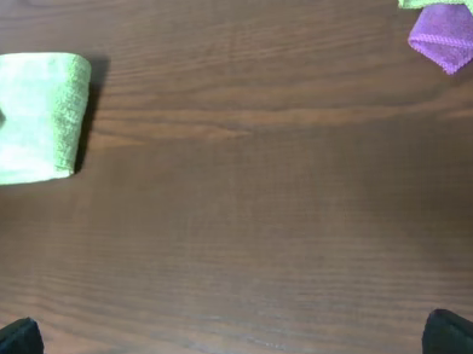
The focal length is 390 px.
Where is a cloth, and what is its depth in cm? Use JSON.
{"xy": [18, 102], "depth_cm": 39.3}
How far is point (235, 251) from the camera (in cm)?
29.8
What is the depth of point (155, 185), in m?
0.35
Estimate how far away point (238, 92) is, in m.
0.35
